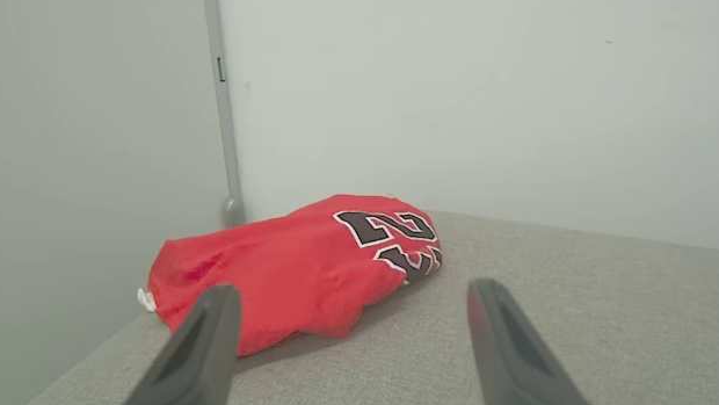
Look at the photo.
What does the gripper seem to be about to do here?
It seems to be approaching the crumpled red fabric item, perhaps to pick it up or fold it.
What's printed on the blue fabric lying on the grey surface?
The fabric is red, not blue; it has dark numbers outlined in white.
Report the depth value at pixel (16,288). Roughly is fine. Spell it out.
Sixty-one centimetres
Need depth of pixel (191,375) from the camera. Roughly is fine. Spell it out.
Eight centimetres
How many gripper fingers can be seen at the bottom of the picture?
Two gripper fingers are visible.
